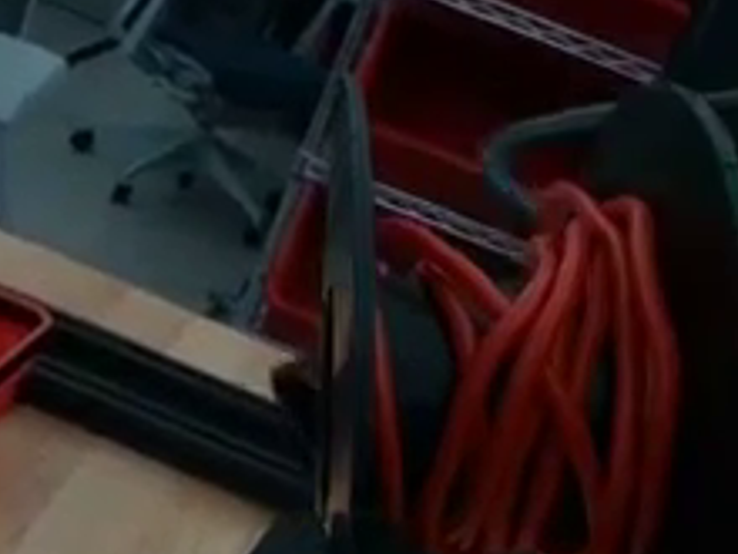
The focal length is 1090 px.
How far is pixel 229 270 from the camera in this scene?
2.818m

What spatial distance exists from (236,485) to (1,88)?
2.154ft

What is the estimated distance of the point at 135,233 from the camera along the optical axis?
2797 millimetres

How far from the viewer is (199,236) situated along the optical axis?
2933mm

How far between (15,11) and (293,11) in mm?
1933

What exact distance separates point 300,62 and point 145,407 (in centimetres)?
256.7

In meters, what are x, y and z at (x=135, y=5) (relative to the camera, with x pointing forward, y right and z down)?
(2.984, -0.642, -0.736)

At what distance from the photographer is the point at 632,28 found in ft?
5.722

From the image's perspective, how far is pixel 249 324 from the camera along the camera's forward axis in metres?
1.951

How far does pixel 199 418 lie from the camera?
22.28 inches

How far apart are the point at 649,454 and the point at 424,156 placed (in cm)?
170.3

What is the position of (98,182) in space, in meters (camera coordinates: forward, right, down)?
(3.018, -0.761, -0.262)

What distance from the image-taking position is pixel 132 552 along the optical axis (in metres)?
0.467

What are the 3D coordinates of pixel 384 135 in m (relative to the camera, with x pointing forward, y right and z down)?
(1.816, 0.018, -0.226)

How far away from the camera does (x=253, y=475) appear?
0.538 metres

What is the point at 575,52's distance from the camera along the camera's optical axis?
1.759 meters

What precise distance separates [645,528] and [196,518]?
16.27 inches
